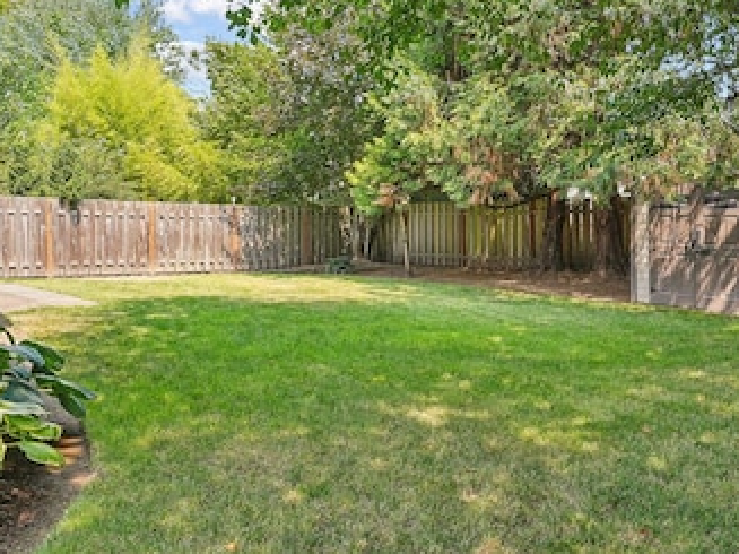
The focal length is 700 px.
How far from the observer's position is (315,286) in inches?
459

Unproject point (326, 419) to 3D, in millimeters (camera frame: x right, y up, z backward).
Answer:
(-224, -790, -4053)

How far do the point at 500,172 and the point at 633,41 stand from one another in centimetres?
506

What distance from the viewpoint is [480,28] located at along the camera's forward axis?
463cm

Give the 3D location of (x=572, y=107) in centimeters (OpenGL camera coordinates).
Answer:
(251, 209, -828)

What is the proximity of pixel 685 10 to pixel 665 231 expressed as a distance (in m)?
4.84

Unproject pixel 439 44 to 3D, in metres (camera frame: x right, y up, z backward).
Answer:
(0.55, 1.82, -5.31)

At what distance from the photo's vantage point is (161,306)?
8774 mm

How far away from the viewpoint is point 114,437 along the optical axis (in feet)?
12.3

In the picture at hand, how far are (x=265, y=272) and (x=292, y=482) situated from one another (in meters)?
12.0

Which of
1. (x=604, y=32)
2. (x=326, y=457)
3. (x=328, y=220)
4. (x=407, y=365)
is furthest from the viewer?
(x=328, y=220)

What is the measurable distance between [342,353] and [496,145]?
5004 millimetres

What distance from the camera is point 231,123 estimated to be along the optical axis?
17.4 meters

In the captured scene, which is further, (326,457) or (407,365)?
(407,365)

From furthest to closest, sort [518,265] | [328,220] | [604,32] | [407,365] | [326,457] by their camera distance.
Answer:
1. [328,220]
2. [518,265]
3. [407,365]
4. [604,32]
5. [326,457]

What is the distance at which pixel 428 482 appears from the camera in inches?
122

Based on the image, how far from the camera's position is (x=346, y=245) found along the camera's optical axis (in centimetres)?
1665

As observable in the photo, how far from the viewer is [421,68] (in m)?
11.4

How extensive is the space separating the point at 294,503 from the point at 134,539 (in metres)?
0.59

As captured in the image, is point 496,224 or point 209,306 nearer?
point 209,306

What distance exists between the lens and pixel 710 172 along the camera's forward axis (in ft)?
25.3

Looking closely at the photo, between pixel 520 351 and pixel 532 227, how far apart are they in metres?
7.42

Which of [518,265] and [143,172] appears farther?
[143,172]
